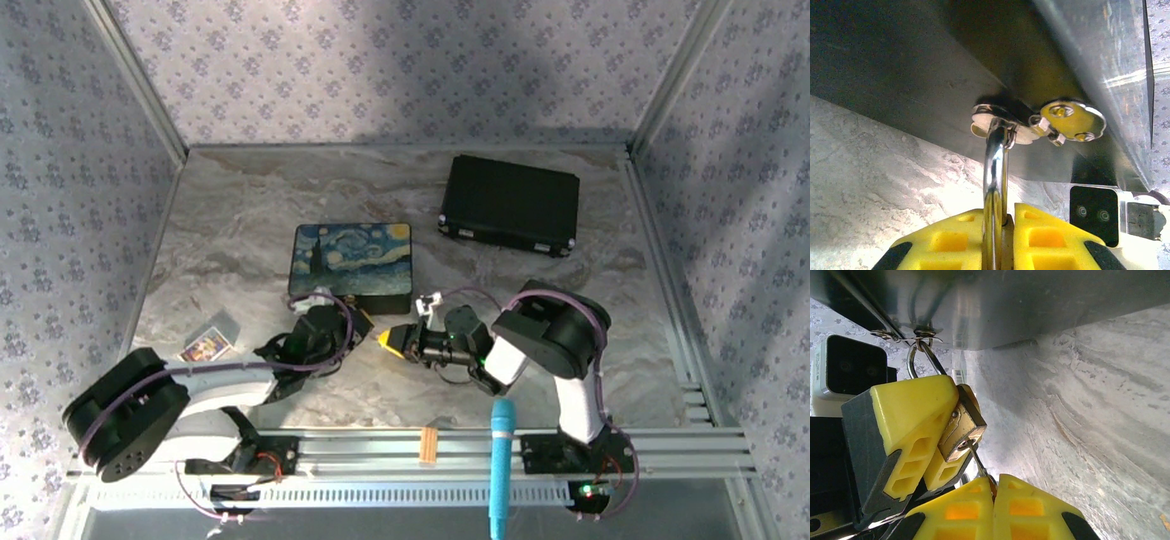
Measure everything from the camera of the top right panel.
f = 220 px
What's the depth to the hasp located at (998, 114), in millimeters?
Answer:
Maybe 62 millimeters.
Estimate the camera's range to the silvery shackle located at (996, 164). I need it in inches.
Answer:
2.5 inches, roughly.
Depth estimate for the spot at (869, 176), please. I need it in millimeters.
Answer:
The depth is 99 millimeters.
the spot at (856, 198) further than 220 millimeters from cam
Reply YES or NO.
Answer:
NO
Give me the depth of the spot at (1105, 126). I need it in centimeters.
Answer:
I'd estimate 5.9 centimeters.
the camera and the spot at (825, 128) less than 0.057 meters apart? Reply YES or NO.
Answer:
NO
